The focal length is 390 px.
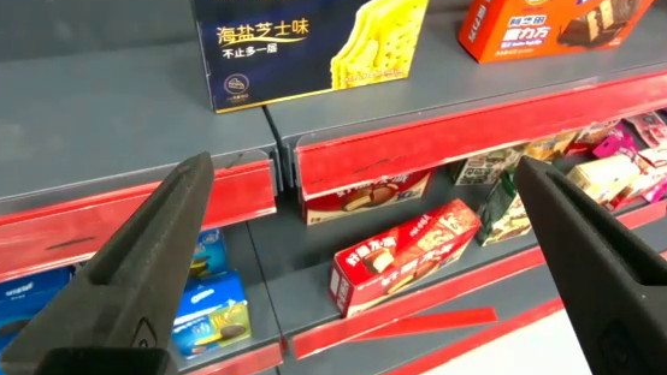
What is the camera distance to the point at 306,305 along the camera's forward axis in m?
0.618

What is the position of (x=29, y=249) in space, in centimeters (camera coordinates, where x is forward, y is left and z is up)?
(22.8, 17.5, -3.6)

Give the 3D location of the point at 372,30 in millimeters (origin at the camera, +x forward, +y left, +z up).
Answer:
(267, -27, 108)

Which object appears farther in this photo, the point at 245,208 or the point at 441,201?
the point at 441,201

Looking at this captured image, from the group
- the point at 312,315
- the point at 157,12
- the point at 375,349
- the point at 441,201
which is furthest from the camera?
the point at 375,349

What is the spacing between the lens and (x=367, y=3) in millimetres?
250

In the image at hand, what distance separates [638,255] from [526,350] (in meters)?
1.226

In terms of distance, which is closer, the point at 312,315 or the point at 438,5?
the point at 438,5

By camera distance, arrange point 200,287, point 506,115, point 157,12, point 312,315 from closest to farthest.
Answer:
point 506,115
point 157,12
point 200,287
point 312,315

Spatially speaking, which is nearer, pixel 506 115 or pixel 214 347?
pixel 506 115

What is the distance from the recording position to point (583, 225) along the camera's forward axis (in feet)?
0.299

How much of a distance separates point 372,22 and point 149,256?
0.749 feet

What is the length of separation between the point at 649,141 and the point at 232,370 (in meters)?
0.857

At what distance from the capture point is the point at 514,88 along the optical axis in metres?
0.316

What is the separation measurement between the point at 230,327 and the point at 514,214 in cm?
47.0

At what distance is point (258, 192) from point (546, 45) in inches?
11.23

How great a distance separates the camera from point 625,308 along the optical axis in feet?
0.248

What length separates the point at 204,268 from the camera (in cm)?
58.6

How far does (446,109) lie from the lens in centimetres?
29.3

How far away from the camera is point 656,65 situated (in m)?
0.359

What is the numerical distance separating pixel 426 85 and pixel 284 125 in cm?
12.1

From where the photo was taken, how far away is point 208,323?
1.642 feet

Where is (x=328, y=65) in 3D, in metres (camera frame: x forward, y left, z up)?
(0.276, 0.004, 0.086)
